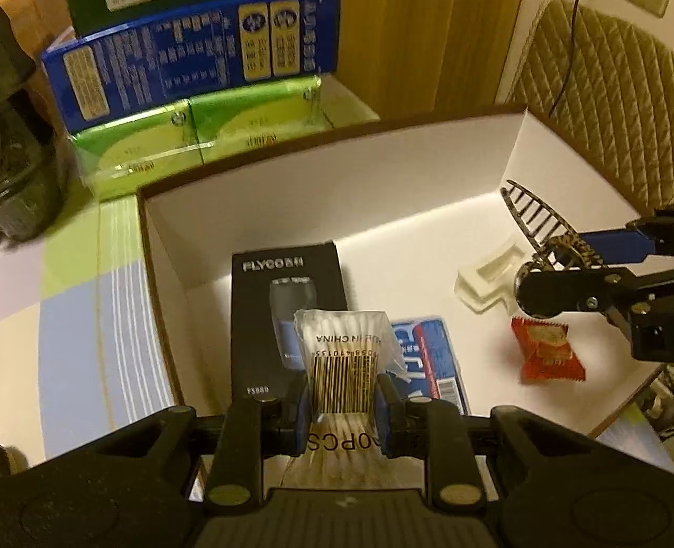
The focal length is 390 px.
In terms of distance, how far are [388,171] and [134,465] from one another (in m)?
0.29

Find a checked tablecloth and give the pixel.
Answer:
(36, 331)

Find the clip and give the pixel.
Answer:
(534, 219)

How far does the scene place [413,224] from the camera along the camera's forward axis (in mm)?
371

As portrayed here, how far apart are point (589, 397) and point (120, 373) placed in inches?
14.93

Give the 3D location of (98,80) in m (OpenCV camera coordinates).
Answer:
(-0.219, -0.178, 0.282)

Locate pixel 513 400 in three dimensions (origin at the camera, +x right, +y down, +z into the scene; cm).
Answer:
(13.4, 9.5, 26.6)

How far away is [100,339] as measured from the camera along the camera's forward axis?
0.945 feet

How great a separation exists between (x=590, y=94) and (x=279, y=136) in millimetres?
567

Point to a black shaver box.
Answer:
(280, 310)

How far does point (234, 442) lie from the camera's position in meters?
0.08

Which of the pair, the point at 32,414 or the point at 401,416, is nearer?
the point at 401,416

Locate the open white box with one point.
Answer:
(301, 204)

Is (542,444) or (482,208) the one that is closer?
(542,444)

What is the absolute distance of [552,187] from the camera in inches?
12.95

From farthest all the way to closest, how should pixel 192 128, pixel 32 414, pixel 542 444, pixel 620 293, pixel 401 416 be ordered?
pixel 192 128
pixel 32 414
pixel 620 293
pixel 401 416
pixel 542 444

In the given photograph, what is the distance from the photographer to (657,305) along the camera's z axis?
10.0 centimetres

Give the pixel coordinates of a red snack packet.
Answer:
(547, 357)

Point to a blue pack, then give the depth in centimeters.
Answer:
[433,357], 25.6 centimeters

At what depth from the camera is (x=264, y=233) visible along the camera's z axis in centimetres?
30.7

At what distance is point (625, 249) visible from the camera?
164mm

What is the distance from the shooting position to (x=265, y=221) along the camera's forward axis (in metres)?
0.30

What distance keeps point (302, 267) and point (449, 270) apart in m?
0.14
